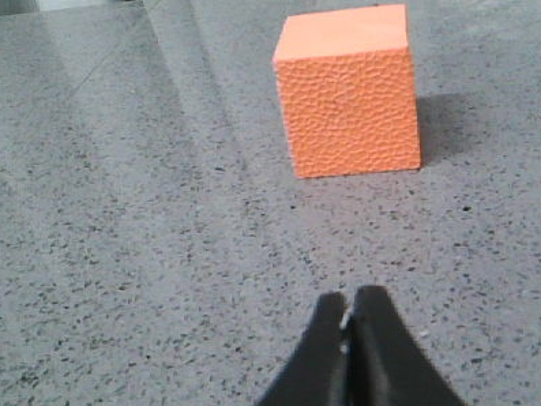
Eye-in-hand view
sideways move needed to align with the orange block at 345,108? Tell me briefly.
That's 0.6 cm left.
